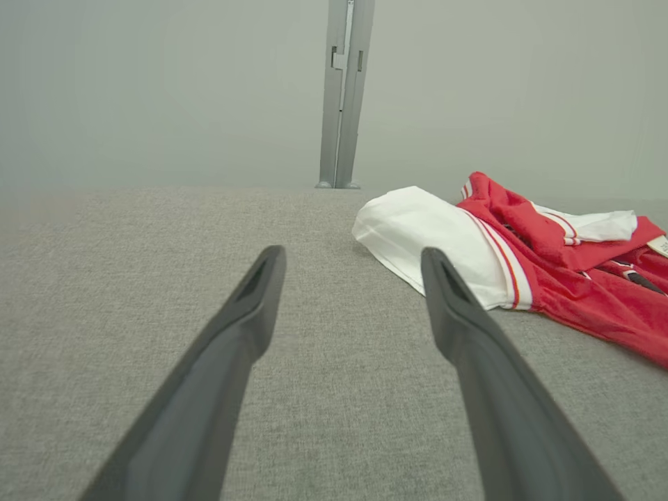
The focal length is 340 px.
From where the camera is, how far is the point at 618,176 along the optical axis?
2.738 ft

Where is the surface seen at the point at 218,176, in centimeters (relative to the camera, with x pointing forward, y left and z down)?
(71.1, 24.3, -15.7)

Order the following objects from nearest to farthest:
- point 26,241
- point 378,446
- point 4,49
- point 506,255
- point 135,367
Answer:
point 378,446 < point 135,367 < point 506,255 < point 26,241 < point 4,49

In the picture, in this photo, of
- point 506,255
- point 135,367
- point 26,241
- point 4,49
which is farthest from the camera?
point 4,49

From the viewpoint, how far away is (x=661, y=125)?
764 mm

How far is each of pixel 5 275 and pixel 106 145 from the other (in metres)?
0.494

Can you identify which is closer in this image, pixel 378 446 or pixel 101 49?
pixel 378 446

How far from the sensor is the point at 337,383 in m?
0.201

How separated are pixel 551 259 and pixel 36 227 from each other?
0.450 meters

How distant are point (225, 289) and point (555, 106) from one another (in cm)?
80.2

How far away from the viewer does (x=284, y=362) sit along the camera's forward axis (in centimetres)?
20.9

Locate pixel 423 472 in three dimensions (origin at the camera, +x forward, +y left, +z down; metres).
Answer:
(0.169, -0.044, 0.110)

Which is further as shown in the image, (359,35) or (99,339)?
(359,35)

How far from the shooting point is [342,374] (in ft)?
0.676

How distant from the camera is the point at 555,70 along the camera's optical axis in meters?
0.663

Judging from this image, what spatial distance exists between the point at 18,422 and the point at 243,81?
0.597m

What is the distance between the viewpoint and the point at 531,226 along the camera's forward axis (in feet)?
0.927

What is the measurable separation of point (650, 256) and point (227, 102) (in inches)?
25.93

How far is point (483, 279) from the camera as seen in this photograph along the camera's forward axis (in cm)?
26.1

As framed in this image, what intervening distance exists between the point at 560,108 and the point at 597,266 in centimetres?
60.0

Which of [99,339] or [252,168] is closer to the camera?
[99,339]

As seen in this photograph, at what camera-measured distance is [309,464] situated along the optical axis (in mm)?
168

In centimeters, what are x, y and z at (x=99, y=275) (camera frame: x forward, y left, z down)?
(25.7, 17.8, 1.9)
